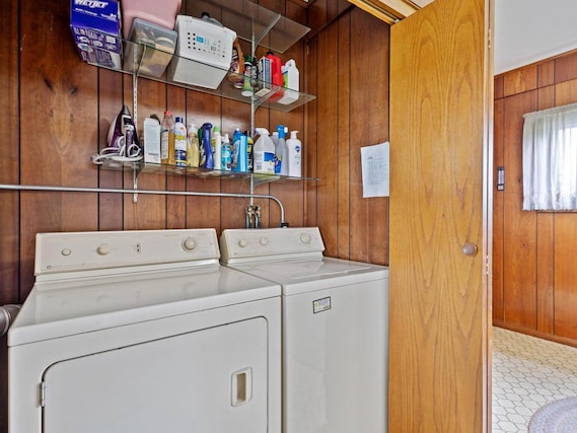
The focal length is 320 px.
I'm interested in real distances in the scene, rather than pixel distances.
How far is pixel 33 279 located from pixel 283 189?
132 centimetres

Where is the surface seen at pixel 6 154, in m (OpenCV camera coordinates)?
(-1.12, -0.25, 1.28)

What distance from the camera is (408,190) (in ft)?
4.73

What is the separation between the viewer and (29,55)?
1328 millimetres

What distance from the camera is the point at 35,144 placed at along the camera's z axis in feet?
4.40

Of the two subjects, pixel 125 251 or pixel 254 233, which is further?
pixel 254 233

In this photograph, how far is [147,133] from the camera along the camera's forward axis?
144 centimetres

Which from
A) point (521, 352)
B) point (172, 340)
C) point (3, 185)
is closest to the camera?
point (172, 340)

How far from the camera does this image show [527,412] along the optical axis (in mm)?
1914

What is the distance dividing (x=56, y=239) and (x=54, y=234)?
0.08 ft

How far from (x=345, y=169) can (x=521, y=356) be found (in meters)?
2.32

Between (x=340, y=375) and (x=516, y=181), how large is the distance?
298 centimetres

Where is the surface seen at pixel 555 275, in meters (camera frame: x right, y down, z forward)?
(2.45, 0.54, 2.97)

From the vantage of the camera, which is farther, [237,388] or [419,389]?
[419,389]

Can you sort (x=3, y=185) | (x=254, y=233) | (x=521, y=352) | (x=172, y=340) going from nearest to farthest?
(x=172, y=340) → (x=3, y=185) → (x=254, y=233) → (x=521, y=352)

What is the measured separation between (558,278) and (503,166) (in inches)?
45.7

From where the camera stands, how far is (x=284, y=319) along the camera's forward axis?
1.14 metres

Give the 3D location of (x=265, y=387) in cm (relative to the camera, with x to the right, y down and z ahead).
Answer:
(-8, 58, 109)

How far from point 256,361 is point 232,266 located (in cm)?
59

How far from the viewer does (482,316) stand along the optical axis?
1.20 metres

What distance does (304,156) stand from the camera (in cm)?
213

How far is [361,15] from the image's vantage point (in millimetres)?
1735

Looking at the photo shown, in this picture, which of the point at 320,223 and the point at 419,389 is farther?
the point at 320,223
